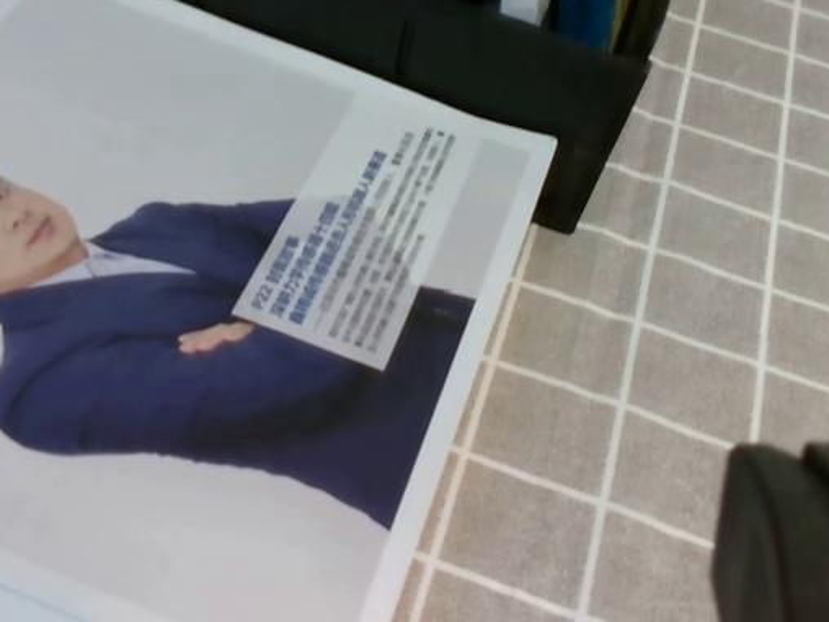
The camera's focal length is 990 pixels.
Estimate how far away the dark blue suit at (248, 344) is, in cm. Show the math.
Real size ≈ 13.4 cm
Edge pixels: (14, 293), (441, 387)
Size in pixels = √((441 − 14)² + (387 − 293)²) = 437 px
Depth = focal length × real size / size in pixels = 990 × 13.4 / 437 = 30.4 cm
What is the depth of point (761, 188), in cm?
44.3
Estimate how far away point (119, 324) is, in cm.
30.3
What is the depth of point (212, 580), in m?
0.264
